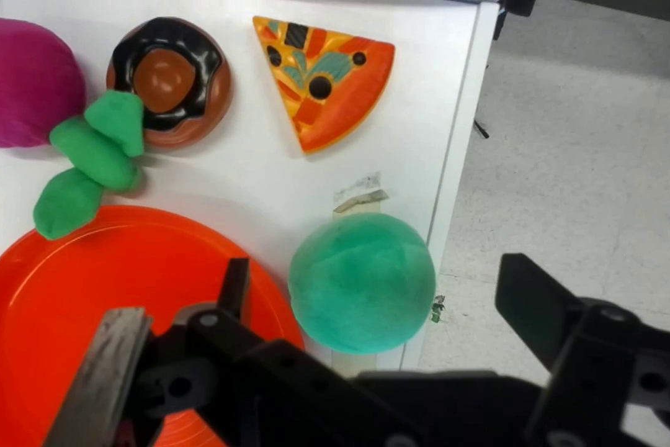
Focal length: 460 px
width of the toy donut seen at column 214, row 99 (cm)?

About 4.3cm

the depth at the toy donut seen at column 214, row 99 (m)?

About 0.215m

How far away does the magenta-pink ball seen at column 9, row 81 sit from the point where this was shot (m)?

About 0.198m

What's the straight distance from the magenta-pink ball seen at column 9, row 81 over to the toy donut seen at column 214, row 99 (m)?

About 0.088m

